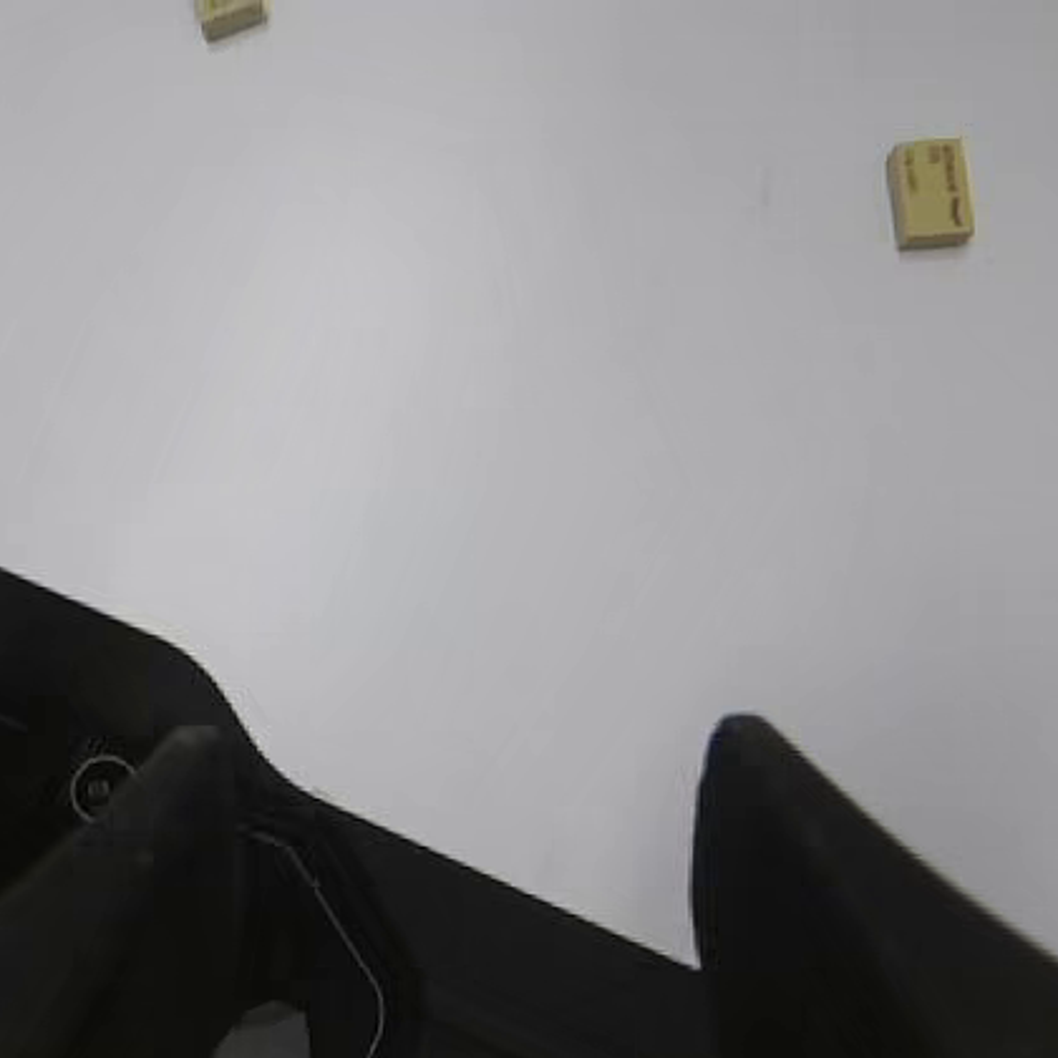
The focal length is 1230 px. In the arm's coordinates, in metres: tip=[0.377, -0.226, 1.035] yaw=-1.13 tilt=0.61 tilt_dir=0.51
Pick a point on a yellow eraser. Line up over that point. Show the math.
Yellow eraser: pixel (933, 200)
Going straight down, the gripper lands at: (490, 794)
Error right in the image: about 0.139 m
Error up in the image: about 0.180 m
Image right, in the arm's axes = (cos(yaw), sin(yaw)) = (cos(-1.13), sin(-1.13)) = (0.427, -0.904)
Image up, in the arm's axes = (-sin(yaw), cos(yaw)) = (0.904, 0.427)
Move = error right * image right + error up * image up = 0.139 * (0.427, -0.904) + 0.180 * (0.904, 0.427) = (0.222, -0.049) m
Goal = tip + move = (0.377, -0.226) + (0.222, -0.049) = (0.599, -0.275) m
Distance to move = sqrt(0.222^2 + (-0.049)^2) = 0.227 m
Lined up before moving (within 0.02 m)? 0.227 >= 0.02, so no
